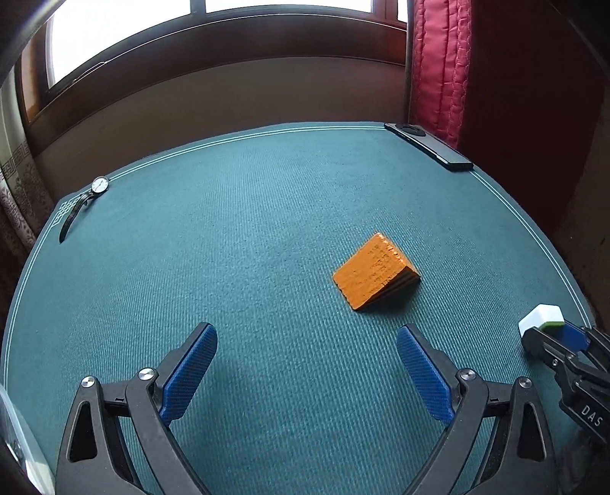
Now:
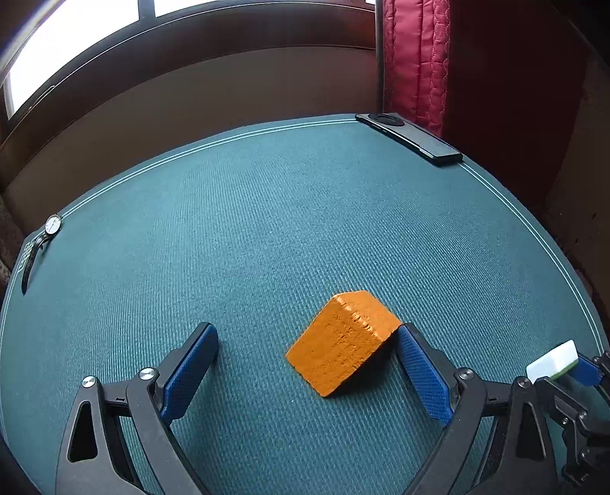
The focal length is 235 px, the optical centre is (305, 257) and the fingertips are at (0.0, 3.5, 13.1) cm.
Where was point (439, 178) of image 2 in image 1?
[451, 182]
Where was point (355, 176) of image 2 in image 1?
[377, 175]
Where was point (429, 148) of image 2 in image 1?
[445, 155]
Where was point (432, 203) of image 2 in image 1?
[443, 204]
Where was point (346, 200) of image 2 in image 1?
[366, 197]
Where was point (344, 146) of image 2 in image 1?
[371, 149]
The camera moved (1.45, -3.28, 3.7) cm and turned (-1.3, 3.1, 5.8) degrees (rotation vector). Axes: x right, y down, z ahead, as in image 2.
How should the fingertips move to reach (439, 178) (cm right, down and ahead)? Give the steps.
In image 1: (451, 182)
Lens distortion: too large to triangulate
Estimated depth ≈ 21.9 cm
Right of the camera ≈ 14.9 cm
Down from the camera ≈ -8.8 cm
Offset = (right, down, depth) − fingertips = (14.9, -8.8, 21.9) − (0.0, 3.5, 13.1) = (14.9, -12.3, 8.8) cm
If I closed now, would that point be between the fingertips? no
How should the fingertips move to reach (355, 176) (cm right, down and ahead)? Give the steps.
In image 1: (377, 175)
Lens distortion: too large to triangulate
Estimated depth ≈ 21.1 cm
Right of the camera ≈ 4.8 cm
Down from the camera ≈ -7.8 cm
Offset = (right, down, depth) − fingertips = (4.8, -7.8, 21.1) − (0.0, 3.5, 13.1) = (4.8, -11.3, 8.0) cm
If I closed now, would that point be between the fingertips? no
